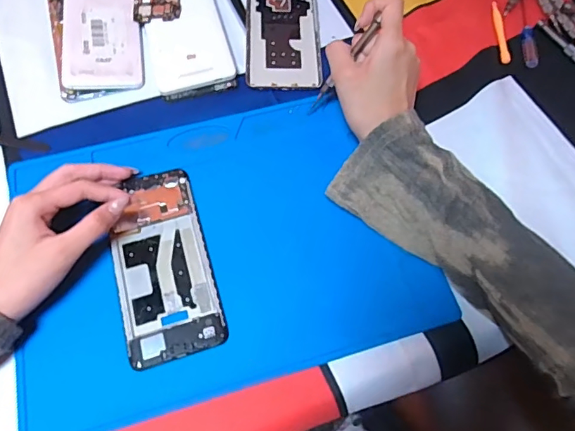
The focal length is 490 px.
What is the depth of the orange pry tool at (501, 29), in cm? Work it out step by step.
Opposite edges: (494, 2), (507, 64)
Actual span across the view ≈ 6.7 cm
Span in pixels = √((507 − 494)² + (64 − 2)²) = 63 px
Depth = focal length × actual span ÷ span in pixels = 490 × 6.7 ÷ 63 = 52.1 cm
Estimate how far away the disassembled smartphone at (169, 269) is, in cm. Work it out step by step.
Opposite edges: (135, 175), (181, 359)
Actual span across the view ≈ 14.7 cm
Span in pixels = √((181 − 135)² + (359 − 175)²) = 190 px
Depth = focal length × actual span ÷ span in pixels = 490 × 14.7 ÷ 190 = 37.9 cm
